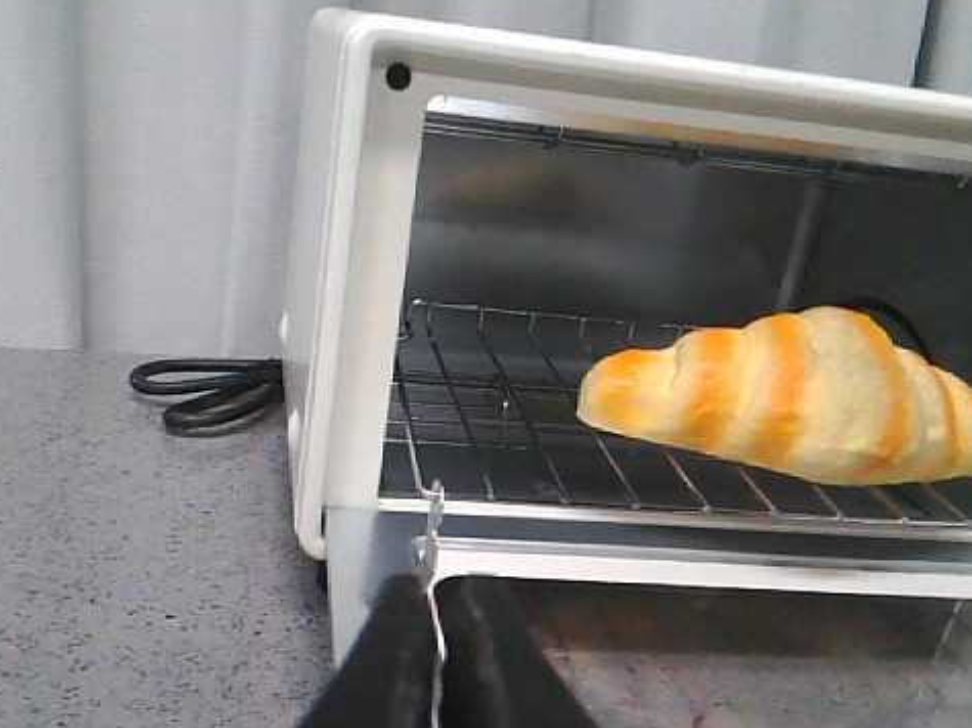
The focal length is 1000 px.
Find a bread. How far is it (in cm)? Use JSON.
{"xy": [797, 397], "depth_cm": 33.2}
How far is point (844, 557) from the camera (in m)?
0.37
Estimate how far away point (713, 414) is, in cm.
33.6
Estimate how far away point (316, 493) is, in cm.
33.8
